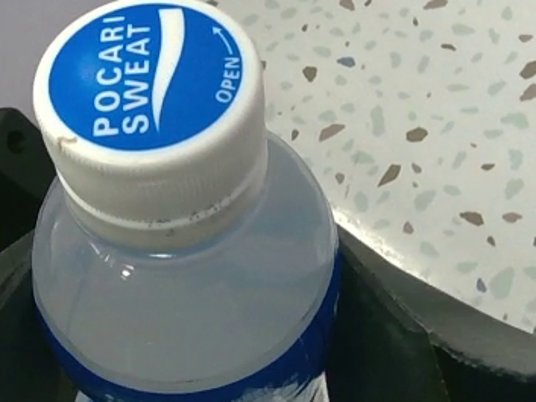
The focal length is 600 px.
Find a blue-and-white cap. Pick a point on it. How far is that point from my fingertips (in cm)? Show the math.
Where the fingertips would meet: pixel (193, 232), depth ~ 14.9 cm
Blue-and-white cap: pixel (148, 87), depth ~ 8.1 cm
Forward = object depth - fingertip depth = 8.1 - 14.9 = -6.8 cm
Right of the fingertips ~ -0.5 cm
Down from the fingertips ~ -2.8 cm
Distance = sqrt(forward**2 + right**2 + down**2) = sqrt((-6.8)**2 + (-0.5)**2 + (-2.8)**2) = 7.4 cm
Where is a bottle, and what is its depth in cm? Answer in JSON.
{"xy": [184, 269], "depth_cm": 9.4}
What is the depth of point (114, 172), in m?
0.08
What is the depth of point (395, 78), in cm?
57.7
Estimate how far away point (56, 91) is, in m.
0.08
